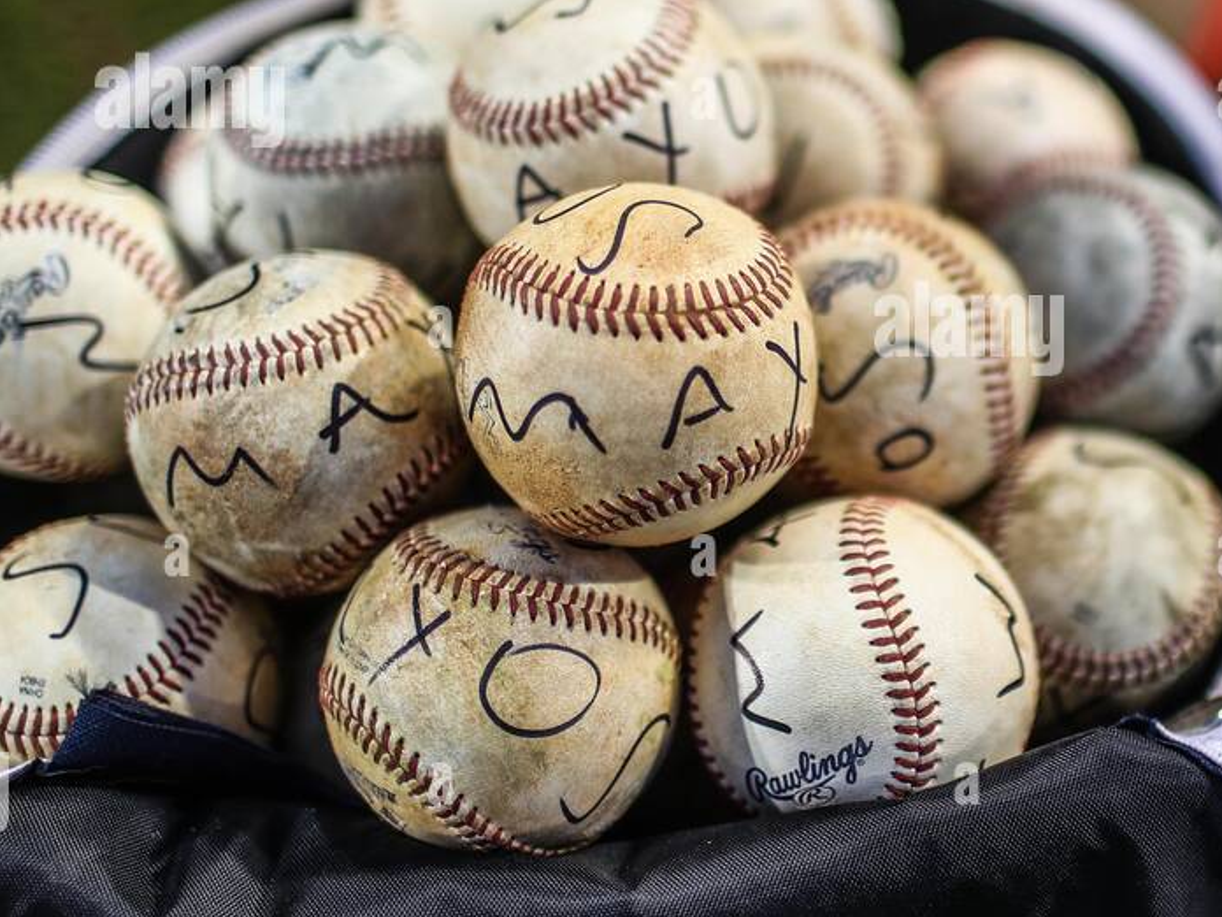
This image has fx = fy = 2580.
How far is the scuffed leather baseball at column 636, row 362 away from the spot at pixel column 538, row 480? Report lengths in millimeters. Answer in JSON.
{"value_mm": 31}
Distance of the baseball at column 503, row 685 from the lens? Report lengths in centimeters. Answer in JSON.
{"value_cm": 51.3}
